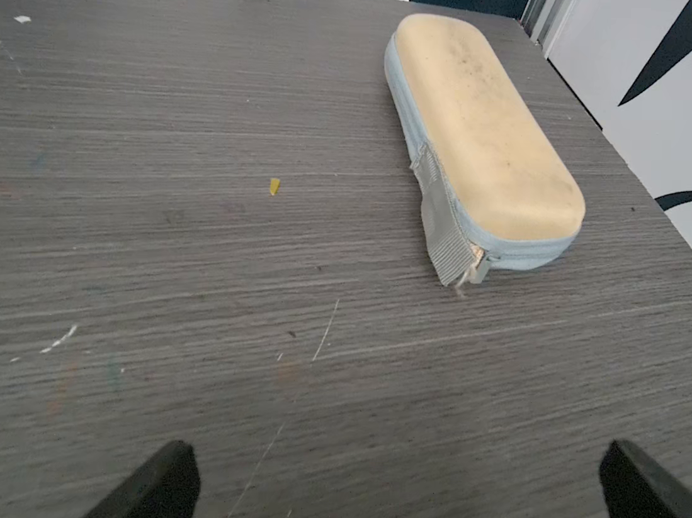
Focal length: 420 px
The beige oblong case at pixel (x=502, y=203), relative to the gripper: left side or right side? Right.
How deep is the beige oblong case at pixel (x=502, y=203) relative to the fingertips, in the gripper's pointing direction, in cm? About 11.2 cm.
